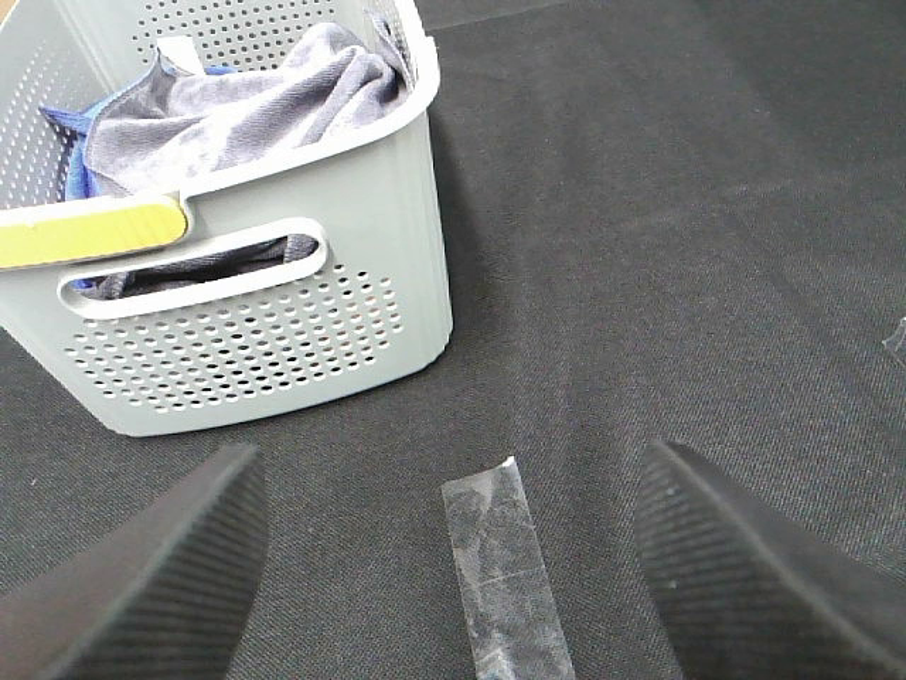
In gripper terms, how much left/right and up/down until the tool tip points at the slate-grey terry towel at <241, 112> in centimeters? Digits only. Positive means right and down. -> [-12.6, -3.1]
Please say distance from gripper finger tip until the pale grey perforated plastic basket at <256, 342>. I need it in centimeters. Digits only. -> 26.1
Looking at this photo, what's the depth of the slate-grey terry towel at <241, 112> in centimeters? Digits only. -> 44.1
Am I, at my fingertips, closer than 20 centimetres to the brighter blue cloth at <78, 180>? (yes/no) -> No.
